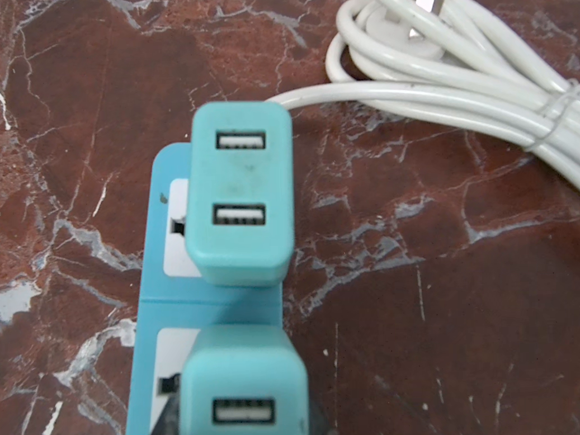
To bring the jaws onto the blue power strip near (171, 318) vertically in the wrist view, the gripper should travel 7 millimetres up.
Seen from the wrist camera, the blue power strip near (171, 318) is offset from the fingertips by 21 millimetres to the left.
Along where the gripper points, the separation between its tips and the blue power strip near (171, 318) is 24 millimetres.
